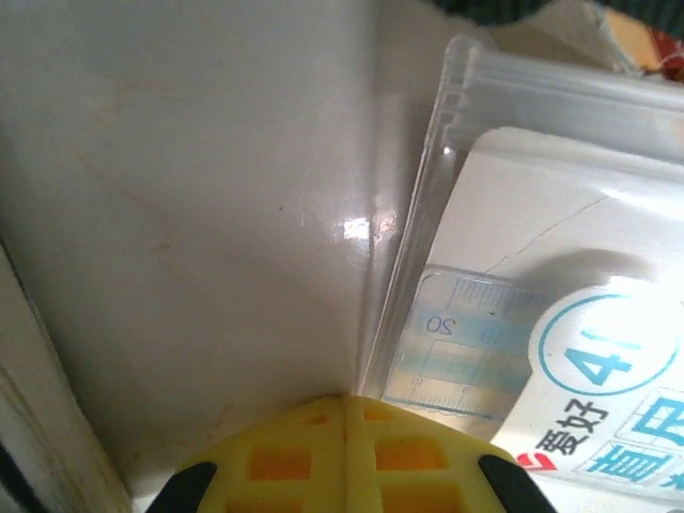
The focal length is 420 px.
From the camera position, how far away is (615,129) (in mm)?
67

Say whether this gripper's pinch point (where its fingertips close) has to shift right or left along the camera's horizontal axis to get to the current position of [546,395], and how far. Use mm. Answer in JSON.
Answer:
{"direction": "right", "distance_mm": 41}

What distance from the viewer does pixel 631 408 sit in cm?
8.7

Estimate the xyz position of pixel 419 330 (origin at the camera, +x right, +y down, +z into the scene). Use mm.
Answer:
(14, 15, 80)

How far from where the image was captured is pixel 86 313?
6.1cm

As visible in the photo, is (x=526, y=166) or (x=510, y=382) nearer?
(x=526, y=166)

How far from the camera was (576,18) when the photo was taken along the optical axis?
59 mm

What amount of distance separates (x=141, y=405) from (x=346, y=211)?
0.158ft

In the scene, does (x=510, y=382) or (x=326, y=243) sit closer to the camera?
(x=326, y=243)

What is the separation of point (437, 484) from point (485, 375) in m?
0.033

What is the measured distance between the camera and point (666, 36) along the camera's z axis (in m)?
0.061

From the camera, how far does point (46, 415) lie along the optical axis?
5.9 cm

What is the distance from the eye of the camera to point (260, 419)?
81 millimetres

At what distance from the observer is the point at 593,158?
68 mm

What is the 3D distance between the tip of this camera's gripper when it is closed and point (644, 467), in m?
0.069

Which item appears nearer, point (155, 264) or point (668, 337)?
point (155, 264)

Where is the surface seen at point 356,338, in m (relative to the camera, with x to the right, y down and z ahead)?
(0.002, 0.015, 0.077)

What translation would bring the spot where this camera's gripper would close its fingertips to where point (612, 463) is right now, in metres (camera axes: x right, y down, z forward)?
(0.060, 0.013, 0.002)

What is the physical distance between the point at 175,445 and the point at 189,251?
0.041 metres

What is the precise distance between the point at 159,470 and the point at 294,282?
0.048 meters

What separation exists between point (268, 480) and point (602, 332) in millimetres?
68

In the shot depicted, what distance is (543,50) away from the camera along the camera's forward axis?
0.061 metres

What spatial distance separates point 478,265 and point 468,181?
0.016 m

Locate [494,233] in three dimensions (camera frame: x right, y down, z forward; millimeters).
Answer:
(26, -4, 72)
